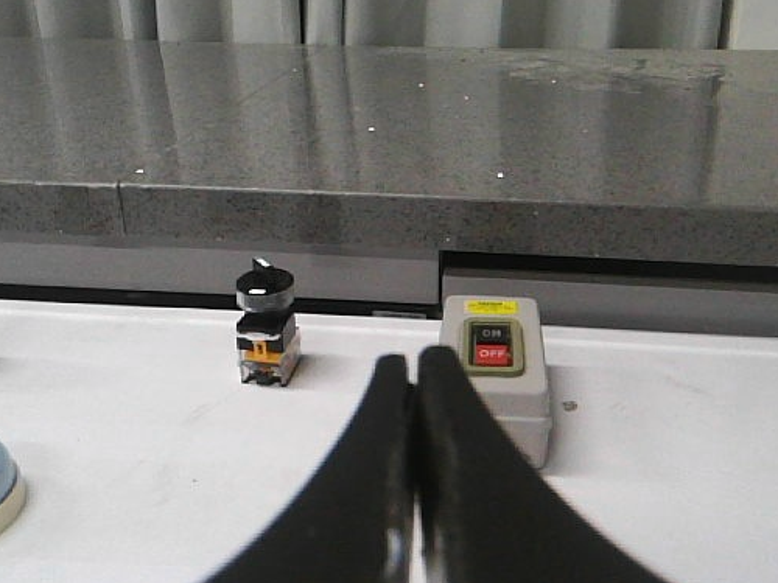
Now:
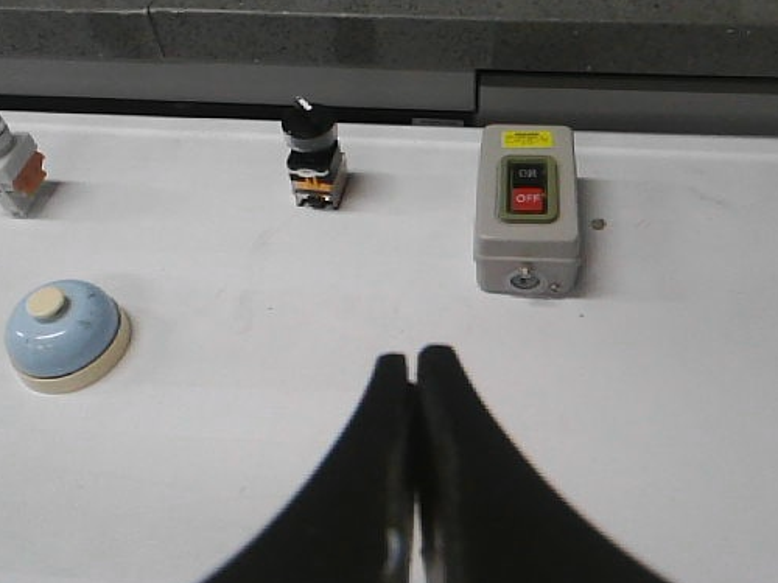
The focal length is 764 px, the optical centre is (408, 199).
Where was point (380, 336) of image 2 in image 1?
hidden
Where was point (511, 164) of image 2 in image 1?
[474, 325]
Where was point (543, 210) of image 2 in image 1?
[508, 364]
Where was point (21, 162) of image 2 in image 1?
out of view
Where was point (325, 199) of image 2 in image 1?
[274, 374]
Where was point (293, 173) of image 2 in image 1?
[241, 337]
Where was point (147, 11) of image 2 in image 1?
[116, 186]
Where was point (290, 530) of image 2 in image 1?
on the gripper
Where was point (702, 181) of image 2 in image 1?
[676, 370]
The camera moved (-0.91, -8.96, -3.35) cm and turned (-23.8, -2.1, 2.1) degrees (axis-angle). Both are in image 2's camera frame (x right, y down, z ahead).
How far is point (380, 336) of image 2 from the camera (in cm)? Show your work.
Same point in image 1: hidden, so can't triangulate
Estimated depth ≈ 43.7 cm
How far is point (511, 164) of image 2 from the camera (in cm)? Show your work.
Same point in image 1: (474, 325)
Lens distortion: small
Without the rotation = (474, 325) rotated by (23.8, 2.1, -2.1) degrees = (503, -1)
Disparity in y = -1 - 164 = -165 px
Pixels from centre = -1 - 199 = -200 px
Depth = (focal length * move down - pixels from centre * move ahead) / disparity = (764 * (-8.96) - (-200) * (-3.35)) / (-165) = (-6845.44 - 670) / (-165) = -7515.44 / (-165) = 45.5 cm
